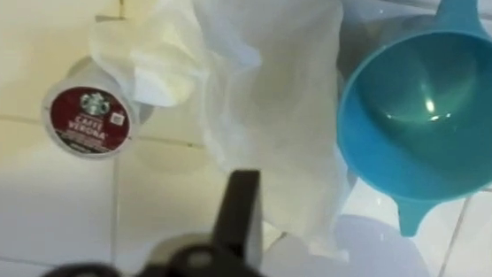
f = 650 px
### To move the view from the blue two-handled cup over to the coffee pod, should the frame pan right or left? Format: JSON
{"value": "left"}

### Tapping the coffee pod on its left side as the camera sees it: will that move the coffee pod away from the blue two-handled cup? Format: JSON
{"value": "no"}

